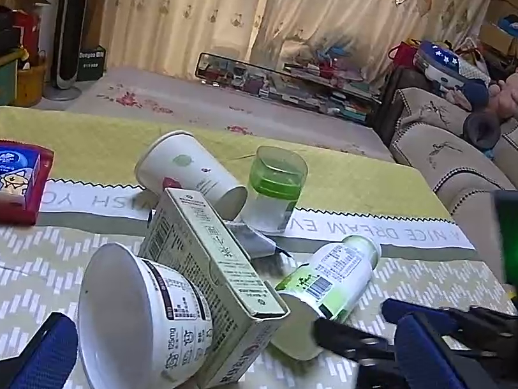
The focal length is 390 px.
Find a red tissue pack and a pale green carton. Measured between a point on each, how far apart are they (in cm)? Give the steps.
Red tissue pack: pixel (9, 180), depth ≈ 30.6 cm
Pale green carton: pixel (216, 289), depth ≈ 22.1 cm
Offset in the image plane ≈ 20.0 cm
Depth offset = 30.6 - 22.1 = 8.5 cm
Distance = √(offset in the image plane² + depth offset²) = √(20.0² + 8.5²) = 21.7 cm
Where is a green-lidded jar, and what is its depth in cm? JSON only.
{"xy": [275, 190], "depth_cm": 36.0}
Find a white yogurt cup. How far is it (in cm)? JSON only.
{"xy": [140, 327], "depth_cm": 18.5}
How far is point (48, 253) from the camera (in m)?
0.291
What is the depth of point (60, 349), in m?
0.096
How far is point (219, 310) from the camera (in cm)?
21.7
